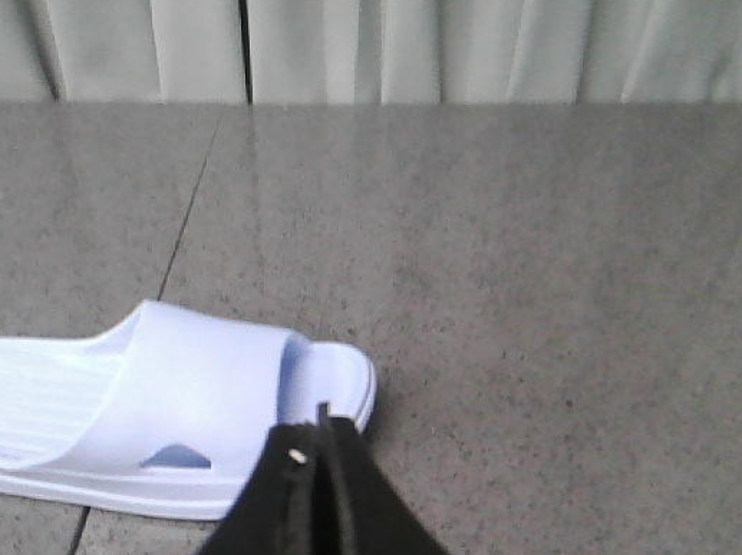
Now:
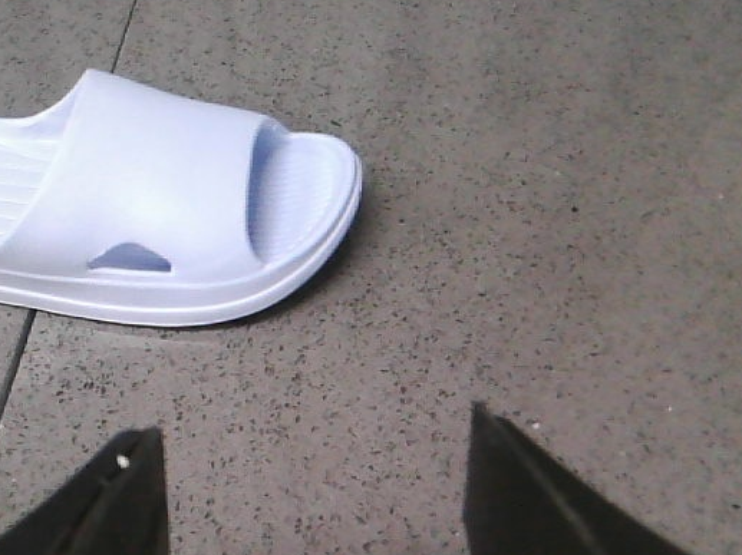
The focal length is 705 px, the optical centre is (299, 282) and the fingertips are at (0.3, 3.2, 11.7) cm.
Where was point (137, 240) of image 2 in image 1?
[183, 441]
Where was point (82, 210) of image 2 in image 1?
[138, 417]
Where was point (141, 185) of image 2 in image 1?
[188, 394]
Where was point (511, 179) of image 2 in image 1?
[510, 377]
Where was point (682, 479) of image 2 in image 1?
out of view
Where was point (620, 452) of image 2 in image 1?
out of view
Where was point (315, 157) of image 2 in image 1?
[334, 363]
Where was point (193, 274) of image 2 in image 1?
[230, 470]
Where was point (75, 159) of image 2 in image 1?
[134, 375]
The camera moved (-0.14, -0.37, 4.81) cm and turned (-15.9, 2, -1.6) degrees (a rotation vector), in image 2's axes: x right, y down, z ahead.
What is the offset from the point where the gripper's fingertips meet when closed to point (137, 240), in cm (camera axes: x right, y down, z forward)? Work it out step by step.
Same point in image 1: (183, 441)
Lens distortion: small
Corrected for the turn = (183, 441) rotated by (15.9, -2, 1.6) degrees = (159, 240)
Shift in x = 159 - 137 = 22 px
Pixels from centre = 159 - 299 = -140 px
Depth = (focal length × move right - pixels from centre × move ahead) / shift = (705 × (-0.14) - (-140) × 4.81) / 22 = (-98.7 - (-673.4)) / 22 = 574.7 / 22 = 26.1 cm
Right of the camera = (x - centre x) × depth / focal length = (137 - 299) × 26.1 / 705 = -6.0 cm
Down from the camera = (y - centre y) × depth / focal length = (240 - 282) × 26.1 / 705 = -1.6 cm
From the fingertips = (right, down, depth) - fingertips = (-6.0, -1.6, 26.1) - (0.3, 3.2, 11.7) = (-6.3, -4.8, 14.4) cm
Would the fingertips close on that exact spot? no
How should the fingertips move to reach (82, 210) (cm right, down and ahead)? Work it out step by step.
Same point in image 1: (138, 417)
Lens distortion: small
Corrected for the turn = (138, 417) rotated by (15.9, -2, 1.6) degrees = (113, 215)
Shift in x = 113 - 82 = 31 px
Pixels from centre = 113 - 299 = -186 px
Depth = (focal length × move right - pixels from centre × move ahead) / shift = (705 × (-0.14) - (-186) × 4.81) / 31 = (-98.7 - (-894.66)) / 31 = 795.96 / 31 = 25.7 cm
Right of the camera = (x - centre x) × depth / focal length = (82 - 299) × 25.7 / 705 = -7.9 cm
Down from the camera = (y - centre y) × depth / focal length = (210 - 282) × 25.7 / 705 = -2.6 cm
From the fingertips = (right, down, depth) - fingertips = (-7.9, -2.6, 25.7) - (0.3, 3.2, 11.7) = (-8.2, -5.8, 14.0) cm
Would the fingertips close on that exact spot? no
